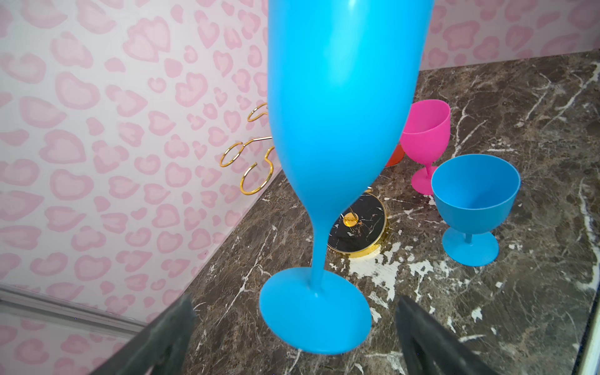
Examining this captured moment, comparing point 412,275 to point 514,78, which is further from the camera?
point 514,78

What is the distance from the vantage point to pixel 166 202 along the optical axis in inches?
24.32

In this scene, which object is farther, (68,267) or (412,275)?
(68,267)

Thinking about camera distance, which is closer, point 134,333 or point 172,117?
point 172,117

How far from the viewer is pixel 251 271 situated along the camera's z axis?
22.89 inches

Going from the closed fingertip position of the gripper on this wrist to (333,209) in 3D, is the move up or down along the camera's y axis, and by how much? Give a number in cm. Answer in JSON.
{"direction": "up", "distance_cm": 3.9}

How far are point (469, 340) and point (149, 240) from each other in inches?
29.26

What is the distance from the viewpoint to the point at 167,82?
1.823 ft

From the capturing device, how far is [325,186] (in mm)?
111

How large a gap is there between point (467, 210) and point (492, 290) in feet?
0.550

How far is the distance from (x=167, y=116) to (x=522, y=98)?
85.7cm

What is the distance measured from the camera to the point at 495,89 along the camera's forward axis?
51.4 centimetres

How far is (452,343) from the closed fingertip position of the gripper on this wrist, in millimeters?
59

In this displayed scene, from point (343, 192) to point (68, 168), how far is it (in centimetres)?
65.5

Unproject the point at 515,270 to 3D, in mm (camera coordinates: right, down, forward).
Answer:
(337, 117, 317)

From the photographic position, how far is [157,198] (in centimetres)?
60.2

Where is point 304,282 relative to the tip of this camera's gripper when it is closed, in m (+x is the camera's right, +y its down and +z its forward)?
(0.010, 0.014, 0.058)

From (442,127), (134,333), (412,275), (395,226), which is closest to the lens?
(442,127)

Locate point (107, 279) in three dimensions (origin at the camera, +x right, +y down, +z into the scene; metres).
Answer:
(-0.505, 0.237, 0.574)

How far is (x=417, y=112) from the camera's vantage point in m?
0.394

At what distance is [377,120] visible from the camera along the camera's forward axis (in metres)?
0.094

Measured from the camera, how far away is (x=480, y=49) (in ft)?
2.060

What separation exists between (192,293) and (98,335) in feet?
0.752

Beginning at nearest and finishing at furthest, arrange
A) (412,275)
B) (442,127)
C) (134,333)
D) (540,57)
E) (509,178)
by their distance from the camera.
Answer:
(509,178) < (442,127) < (412,275) < (540,57) < (134,333)

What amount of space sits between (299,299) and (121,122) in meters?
0.610

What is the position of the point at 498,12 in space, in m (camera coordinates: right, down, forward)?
(0.545, -0.430, 0.555)

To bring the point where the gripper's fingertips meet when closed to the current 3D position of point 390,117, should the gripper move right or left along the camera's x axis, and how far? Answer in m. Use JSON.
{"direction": "right", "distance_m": 0.046}
